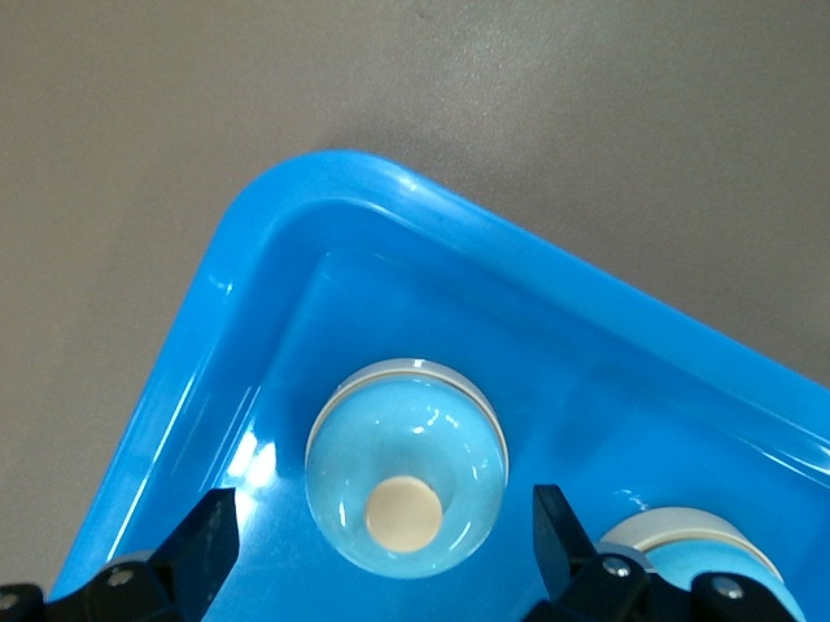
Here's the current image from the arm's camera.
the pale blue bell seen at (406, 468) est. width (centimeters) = 6.0
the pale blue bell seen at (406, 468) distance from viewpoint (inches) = 5.3
